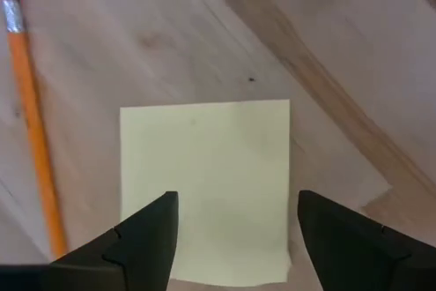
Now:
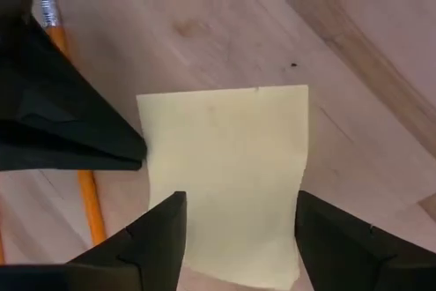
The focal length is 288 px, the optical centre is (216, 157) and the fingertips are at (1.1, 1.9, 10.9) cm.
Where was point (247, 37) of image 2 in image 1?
[209, 53]
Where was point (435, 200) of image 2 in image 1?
[376, 205]
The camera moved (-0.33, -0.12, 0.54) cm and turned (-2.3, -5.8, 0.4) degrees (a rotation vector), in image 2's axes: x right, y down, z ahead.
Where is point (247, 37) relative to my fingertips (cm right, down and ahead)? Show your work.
Same point in image 1: (209, 53)
Lens distortion: small
Without the rotation = (209, 53) rotated by (2.3, 5.8, -0.4) degrees = (238, 39)
Shift in x = 238 − 247 = -9 px, too small to triangulate
Estimated depth ≈ 10.8 cm
Right of the camera = (x − centre x) × depth / focal length = (247 − 216) × 10.8 / 288 = 1.2 cm
Down from the camera = (y − centre y) × depth / focal length = (37 − 157) × 10.8 / 288 = -4.5 cm
From the fingertips = (right, down, depth) − fingertips = (1.2, -4.5, 10.8) − (1.1, 1.9, 10.9) = (0.1, -6.4, -0.1) cm
Would closing now pinch that exact spot? no
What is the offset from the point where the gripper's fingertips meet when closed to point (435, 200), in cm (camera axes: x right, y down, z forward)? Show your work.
Same point in image 1: (376, 205)
Lens distortion: small, but the parallax is too slight for a reliable depth
Estimated depth ≈ 9.7 cm
Right of the camera ≈ 7.5 cm
Down from the camera ≈ 1.5 cm
From the fingertips = (right, down, depth) − fingertips = (7.5, 1.5, 9.7) − (1.1, 1.9, 10.9) = (6.4, -0.4, -1.2) cm
Would closing now pinch that exact spot? no
